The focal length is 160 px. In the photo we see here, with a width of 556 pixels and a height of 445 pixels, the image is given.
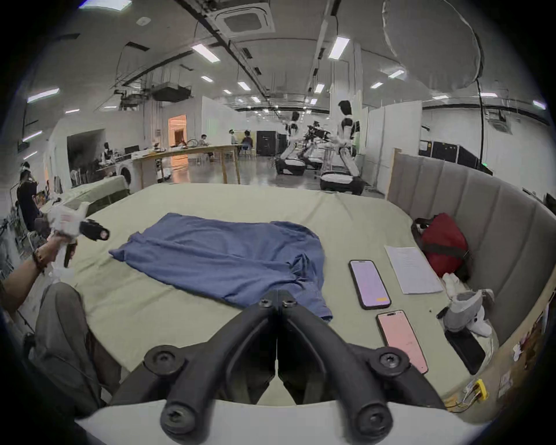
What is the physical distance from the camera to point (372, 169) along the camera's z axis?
307.0 centimetres

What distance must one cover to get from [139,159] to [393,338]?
307.8 cm

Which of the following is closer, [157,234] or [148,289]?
[148,289]

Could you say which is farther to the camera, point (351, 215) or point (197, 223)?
point (351, 215)

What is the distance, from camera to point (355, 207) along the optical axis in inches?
31.69

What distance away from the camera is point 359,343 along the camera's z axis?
0.223 m

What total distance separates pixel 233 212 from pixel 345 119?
2214mm

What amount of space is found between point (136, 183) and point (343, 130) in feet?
11.074

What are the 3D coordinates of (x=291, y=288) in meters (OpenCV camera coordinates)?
(0.029, 0.139, 0.330)

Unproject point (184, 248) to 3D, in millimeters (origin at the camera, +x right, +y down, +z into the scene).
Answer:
(-279, 77, 432)

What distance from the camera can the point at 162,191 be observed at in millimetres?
1032

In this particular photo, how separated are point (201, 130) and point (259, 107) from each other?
3063 mm

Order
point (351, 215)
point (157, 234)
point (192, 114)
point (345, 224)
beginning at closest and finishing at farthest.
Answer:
point (157, 234) → point (345, 224) → point (351, 215) → point (192, 114)

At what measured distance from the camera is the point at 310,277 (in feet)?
1.192

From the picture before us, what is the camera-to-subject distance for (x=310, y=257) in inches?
16.79

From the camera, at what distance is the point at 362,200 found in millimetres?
929

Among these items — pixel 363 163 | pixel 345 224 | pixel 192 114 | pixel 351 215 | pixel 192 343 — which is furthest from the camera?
pixel 192 114

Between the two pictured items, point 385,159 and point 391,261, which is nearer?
point 391,261

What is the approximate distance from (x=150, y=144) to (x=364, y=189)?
844.5 centimetres

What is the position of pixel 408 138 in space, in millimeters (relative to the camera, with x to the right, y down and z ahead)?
(2034, -1310, 1814)

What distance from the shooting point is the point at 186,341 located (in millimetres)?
208

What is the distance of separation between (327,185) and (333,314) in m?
2.315

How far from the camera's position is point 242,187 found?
1.101m
